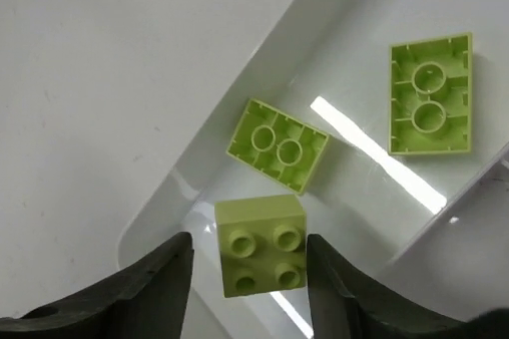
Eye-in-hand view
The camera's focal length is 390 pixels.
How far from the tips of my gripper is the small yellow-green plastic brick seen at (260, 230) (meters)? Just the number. 0.015
